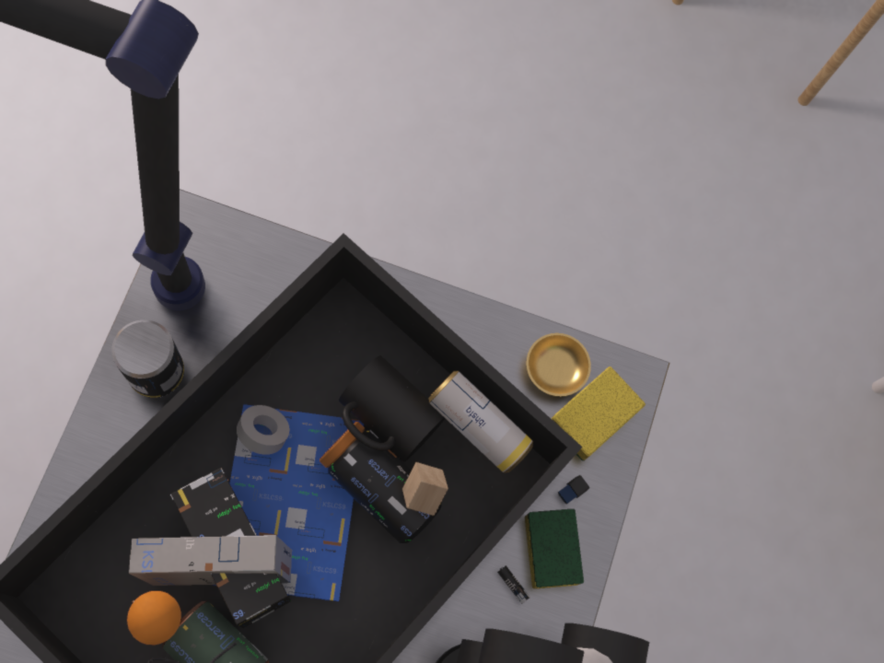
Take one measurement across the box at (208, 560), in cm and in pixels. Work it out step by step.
Actual span ≈ 18.7 cm
Edge pixels: (130, 562), (291, 558)
Span in the image = √((291 - 130)² + (562 - 558)²) = 161 px
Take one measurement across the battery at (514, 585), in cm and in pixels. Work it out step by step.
Actual span ≈ 5.1 cm
Edge pixels: (500, 567), (526, 600)
Span in the image = √((526 - 500)² + (600 - 567)²) = 42 px
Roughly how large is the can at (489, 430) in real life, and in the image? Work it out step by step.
Actual span ≈ 13.4 cm
Edge pixels: (441, 384), (521, 460)
Span in the image = √((521 - 441)² + (460 - 384)²) = 110 px
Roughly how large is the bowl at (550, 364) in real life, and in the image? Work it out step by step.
Actual span ≈ 8.5 cm
Edge pixels: (527, 364), (590, 364)
Span in the image = 590 - 527 = 63 px
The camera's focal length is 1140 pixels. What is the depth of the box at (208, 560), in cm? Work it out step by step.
Depth = focal length · actual span / span in the image = 1140 · 18.7 / 161 = 132.4 cm
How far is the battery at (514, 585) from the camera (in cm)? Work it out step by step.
Depth = focal length · actual span / span in the image = 1140 · 5.1 / 42 = 138.4 cm
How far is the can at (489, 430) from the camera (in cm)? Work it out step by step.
Depth = focal length · actual span / span in the image = 1140 · 13.4 / 110 = 138.9 cm
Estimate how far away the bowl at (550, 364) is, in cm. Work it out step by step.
Depth = focal length · actual span / span in the image = 1140 · 8.5 / 63 = 153.8 cm
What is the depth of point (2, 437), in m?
2.266
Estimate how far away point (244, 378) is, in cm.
149.3
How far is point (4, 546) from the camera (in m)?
2.207
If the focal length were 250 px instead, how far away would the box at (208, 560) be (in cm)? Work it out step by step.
Depth = focal length · actual span / span in the image = 250 · 18.7 / 161 = 29.0 cm
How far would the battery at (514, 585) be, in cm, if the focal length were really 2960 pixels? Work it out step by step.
Depth = focal length · actual span / span in the image = 2960 · 5.1 / 42 = 359.4 cm
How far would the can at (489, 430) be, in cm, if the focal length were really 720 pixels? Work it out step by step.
Depth = focal length · actual span / span in the image = 720 · 13.4 / 110 = 87.7 cm
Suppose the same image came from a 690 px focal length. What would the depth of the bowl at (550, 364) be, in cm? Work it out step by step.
Depth = focal length · actual span / span in the image = 690 · 8.5 / 63 = 93.1 cm
